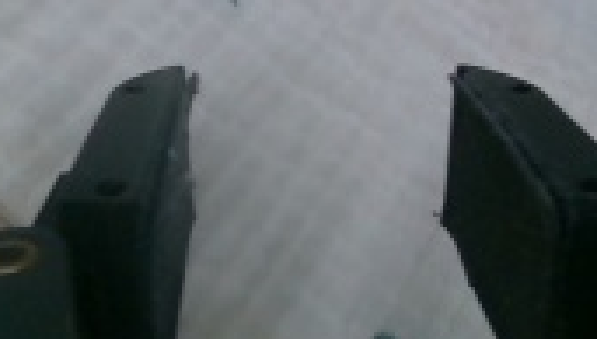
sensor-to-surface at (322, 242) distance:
13.5 cm.
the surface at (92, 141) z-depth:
8.2 cm.
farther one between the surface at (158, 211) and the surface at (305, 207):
The surface at (305, 207).
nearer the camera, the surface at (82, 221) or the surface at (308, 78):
The surface at (82, 221).
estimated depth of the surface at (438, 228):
14.3 cm.
